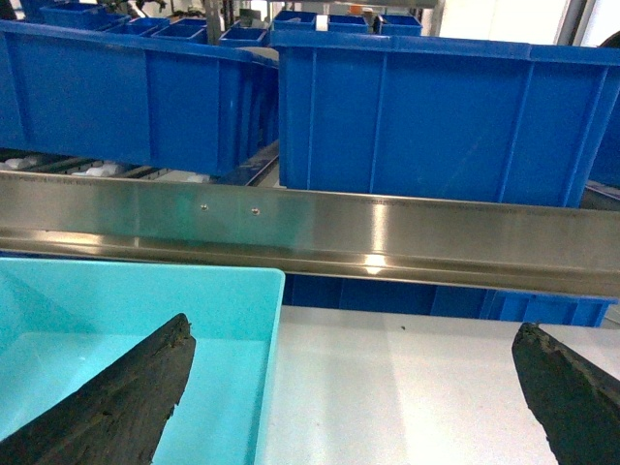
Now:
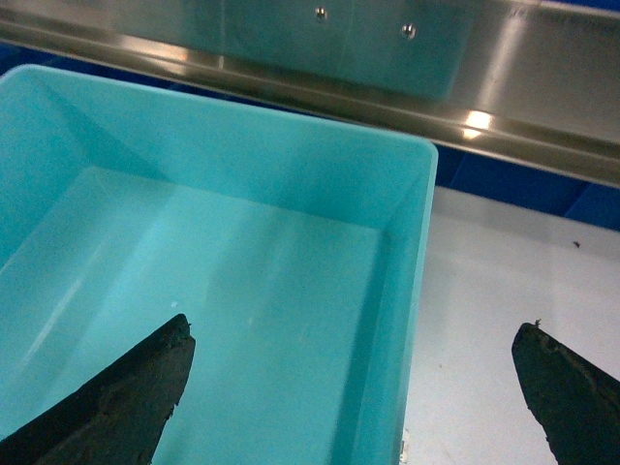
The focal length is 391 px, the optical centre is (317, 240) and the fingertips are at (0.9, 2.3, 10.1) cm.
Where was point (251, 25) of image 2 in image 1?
[158, 217]
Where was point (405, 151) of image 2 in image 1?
[264, 277]
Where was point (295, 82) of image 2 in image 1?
[192, 249]
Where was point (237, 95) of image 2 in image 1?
[150, 262]
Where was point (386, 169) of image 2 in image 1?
[257, 292]
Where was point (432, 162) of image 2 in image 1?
[281, 280]
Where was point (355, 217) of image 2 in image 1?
[244, 334]
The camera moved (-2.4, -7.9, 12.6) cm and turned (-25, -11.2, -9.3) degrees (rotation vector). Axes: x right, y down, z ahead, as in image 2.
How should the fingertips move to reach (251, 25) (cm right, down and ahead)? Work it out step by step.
Match in image 1: (158, 217)
Lens distortion: small, but the parallax is too slight for a reliable depth
Depth by eye ≈ 27.4 cm
Right of the camera = (x - centre x) · depth / focal length = (251 - 317) · 27.4 / 391 = -4.6 cm
Down from the camera = (y - centre y) · depth / focal length = (25 - 240) · 27.4 / 391 = -15.1 cm
From the fingertips = (right, down, depth) - fingertips = (-4.6, -15.1, 27.4) - (0.9, 2.3, 10.1) = (-5.5, -17.4, 17.3) cm
Would the fingertips close on that exact spot? no
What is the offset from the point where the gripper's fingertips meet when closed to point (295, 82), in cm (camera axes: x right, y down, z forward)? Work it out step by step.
Match in image 1: (192, 249)
Lens distortion: small
Without the rotation = (192, 249) rotated by (25, 11.2, 9.3) degrees = (280, 56)
Shift in y = 56 - 82 = -26 px
Pixels from centre = 56 - 240 = -184 px
Depth = (focal length · move down - pixels from centre · move ahead) / shift = (391 · (-7.9) - (-184) · 12.6) / (-26) = (-3088.9 - (-2318.4)) / (-26) = -770.5 / (-26) = 29.6 cm
Right of the camera = (x - centre x) · depth / focal length = (295 - 317) · 29.6 / 391 = -1.7 cm
Down from the camera = (y - centre y) · depth / focal length = (82 - 240) · 29.6 / 391 = -12.0 cm
From the fingertips = (right, down, depth) - fingertips = (-1.7, -12.0, 29.6) - (0.9, 2.3, 10.1) = (-2.6, -14.3, 19.5) cm
Would the fingertips close on that exact spot? no
